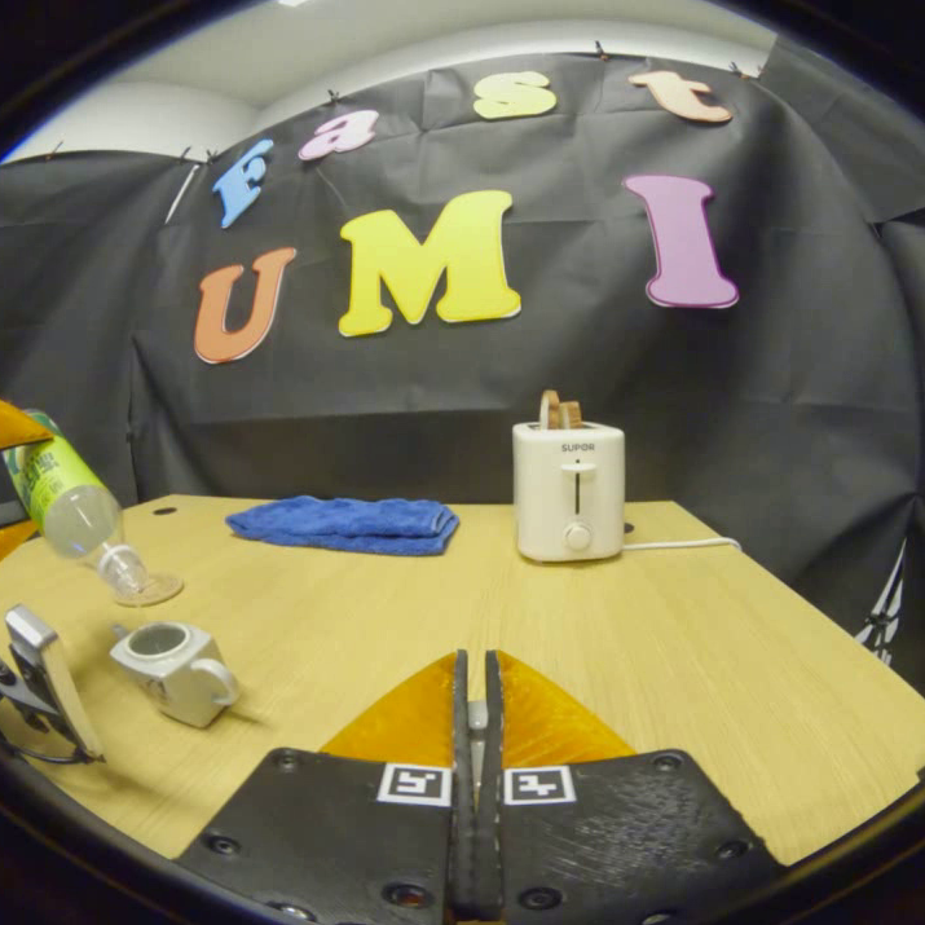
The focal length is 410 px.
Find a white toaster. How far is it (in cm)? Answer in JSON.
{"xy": [568, 490], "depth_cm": 43.7}
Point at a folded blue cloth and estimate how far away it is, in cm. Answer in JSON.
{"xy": [344, 523], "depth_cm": 55.5}
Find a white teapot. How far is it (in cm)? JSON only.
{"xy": [172, 666], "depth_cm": 15.3}
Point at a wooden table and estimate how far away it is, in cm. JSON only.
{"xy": [687, 659], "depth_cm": 24.0}
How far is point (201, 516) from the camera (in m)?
0.662
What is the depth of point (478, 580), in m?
0.428
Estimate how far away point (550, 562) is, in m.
0.468
